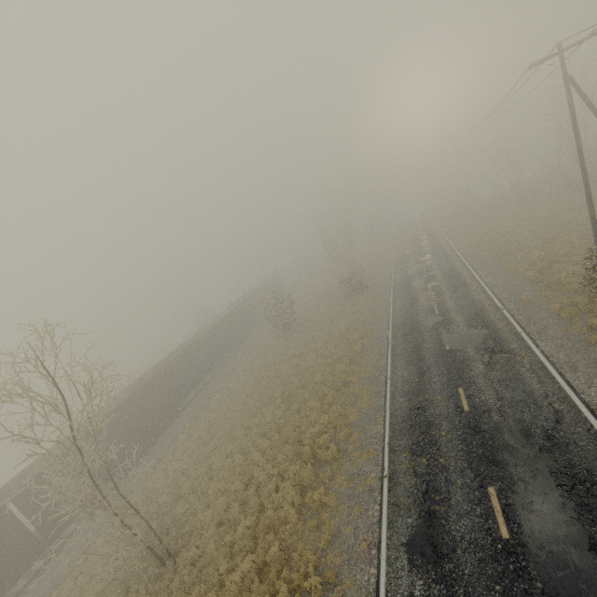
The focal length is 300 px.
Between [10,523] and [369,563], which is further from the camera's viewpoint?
[10,523]

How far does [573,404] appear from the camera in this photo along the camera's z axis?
10.9 meters

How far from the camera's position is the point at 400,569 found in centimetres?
894

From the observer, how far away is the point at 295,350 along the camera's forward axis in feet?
95.5

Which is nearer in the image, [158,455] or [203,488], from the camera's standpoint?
[203,488]

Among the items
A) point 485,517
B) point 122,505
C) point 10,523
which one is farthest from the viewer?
point 10,523

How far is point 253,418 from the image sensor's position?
2156cm

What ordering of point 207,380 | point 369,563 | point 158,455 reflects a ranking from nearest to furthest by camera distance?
point 369,563 < point 158,455 < point 207,380

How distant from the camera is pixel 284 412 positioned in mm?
19766

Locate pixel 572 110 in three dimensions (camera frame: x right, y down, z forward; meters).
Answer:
(15.25, -10.47, 16.62)

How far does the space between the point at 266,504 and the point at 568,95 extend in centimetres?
2660

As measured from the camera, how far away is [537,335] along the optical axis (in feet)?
49.6

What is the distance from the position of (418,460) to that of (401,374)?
609 cm

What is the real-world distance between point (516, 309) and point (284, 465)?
16.2 metres

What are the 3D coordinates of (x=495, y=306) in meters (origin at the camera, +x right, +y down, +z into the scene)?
(12.59, 0.51, 19.05)

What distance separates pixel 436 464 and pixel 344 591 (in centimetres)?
515

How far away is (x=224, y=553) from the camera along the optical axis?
492 inches

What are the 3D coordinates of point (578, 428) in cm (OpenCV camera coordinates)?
(940, 436, 1001)

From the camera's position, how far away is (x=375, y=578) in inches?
361

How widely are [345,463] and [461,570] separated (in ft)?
20.0

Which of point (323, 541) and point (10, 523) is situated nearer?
point (323, 541)
